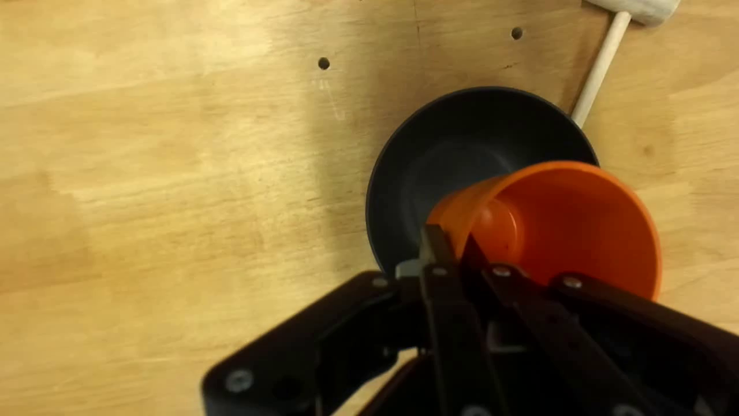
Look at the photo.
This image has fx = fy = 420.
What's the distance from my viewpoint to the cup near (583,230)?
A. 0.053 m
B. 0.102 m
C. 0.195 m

C. 0.195 m

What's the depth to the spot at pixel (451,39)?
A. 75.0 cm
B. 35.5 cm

B. 35.5 cm

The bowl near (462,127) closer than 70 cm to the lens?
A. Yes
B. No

A. Yes

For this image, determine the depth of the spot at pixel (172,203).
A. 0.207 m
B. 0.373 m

B. 0.373 m

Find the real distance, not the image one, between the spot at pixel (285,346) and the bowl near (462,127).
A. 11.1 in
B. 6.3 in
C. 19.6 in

A. 11.1 in

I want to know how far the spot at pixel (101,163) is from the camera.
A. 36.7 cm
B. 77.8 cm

A. 36.7 cm

